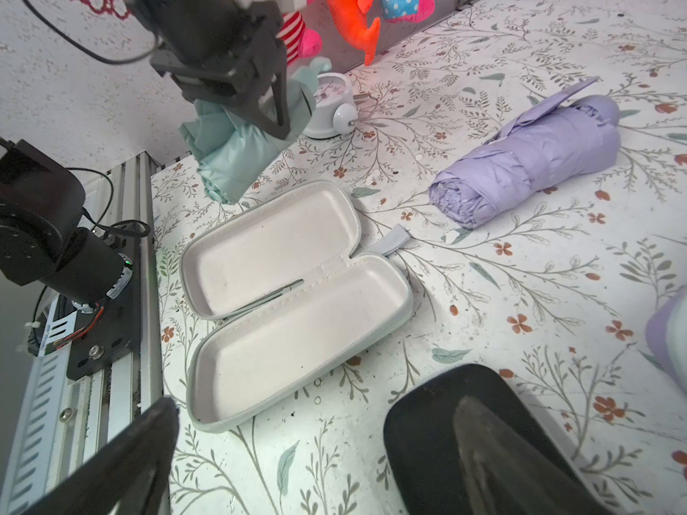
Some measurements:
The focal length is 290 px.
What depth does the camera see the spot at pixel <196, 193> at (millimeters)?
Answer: 401 millimeters
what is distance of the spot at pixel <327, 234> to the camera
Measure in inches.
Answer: 11.8 inches
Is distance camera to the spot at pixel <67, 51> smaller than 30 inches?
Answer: yes
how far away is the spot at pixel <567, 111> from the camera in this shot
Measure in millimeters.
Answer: 267 millimeters
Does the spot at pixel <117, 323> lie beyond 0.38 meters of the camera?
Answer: no
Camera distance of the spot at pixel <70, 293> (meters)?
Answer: 0.272 meters
